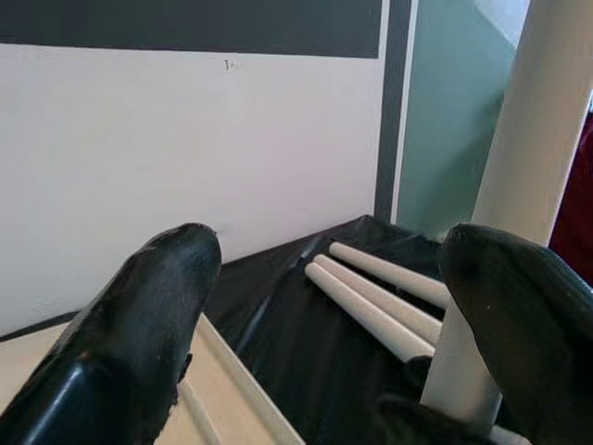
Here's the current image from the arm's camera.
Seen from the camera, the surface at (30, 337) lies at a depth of 20.1 inches.
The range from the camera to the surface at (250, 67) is 25.3 inches.
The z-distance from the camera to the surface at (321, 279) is 25.8 inches.
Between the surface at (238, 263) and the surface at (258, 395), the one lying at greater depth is the surface at (238, 263).
